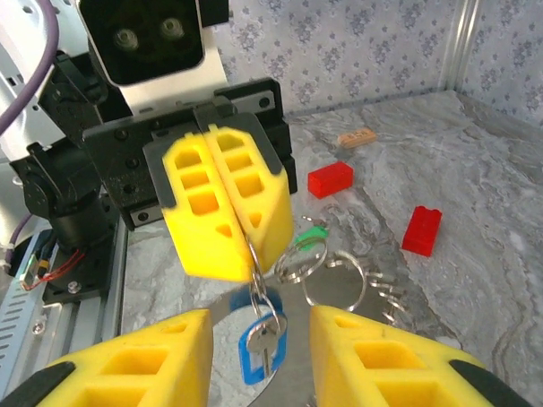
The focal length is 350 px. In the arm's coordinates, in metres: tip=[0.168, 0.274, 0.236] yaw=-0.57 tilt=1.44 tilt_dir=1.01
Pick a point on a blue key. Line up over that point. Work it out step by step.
Blue key: at (262, 346)
Where the gripper would land: below the picture
Error right in the picture ≈ -0.001 m
Error up in the picture ≈ 0.011 m
Picture right, in the arm's axes = (cos(yaw), sin(yaw)) = (cos(-0.57), sin(-0.57)) = (0.842, -0.540)
Picture up, in the arm's axes = (-sin(yaw), cos(yaw)) = (0.540, 0.842)
Move = error right * picture right + error up * picture up = -0.001 * (0.842, -0.540) + 0.011 * (0.540, 0.842) = (0.005, 0.010) m
Target = tip + move = (0.168, 0.274) + (0.005, 0.010) = (0.173, 0.284) m
Length of the move = sqrt(0.005^2 + 0.010^2) = 0.011 m
Lined up to begin with (within 0.02 m)? 0.011 < 0.02, so yes
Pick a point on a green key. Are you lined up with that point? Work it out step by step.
Green key: at (309, 233)
Where the gripper would land: below the picture
Error right in the picture ≈ 0.051 m
Error up in the picture ≈ 0.280 m
Picture right, in the arm's axes = (cos(yaw), sin(yaw)) = (cos(-0.57), sin(-0.57)) = (0.842, -0.540)
Picture up, in the arm's axes = (-sin(yaw), cos(yaw)) = (0.540, 0.842)
Move = error right * picture right + error up * picture up = 0.051 * (0.842, -0.540) + 0.280 * (0.540, 0.842) = (0.194, 0.208) m
Target = tip + move = (0.168, 0.274) + (0.194, 0.208) = (0.362, 0.482) m
Length of the move = sqrt(0.194^2 + 0.208^2) = 0.284 m
Lined up (within 0.02 m)? 0.284 >= 0.02, so no
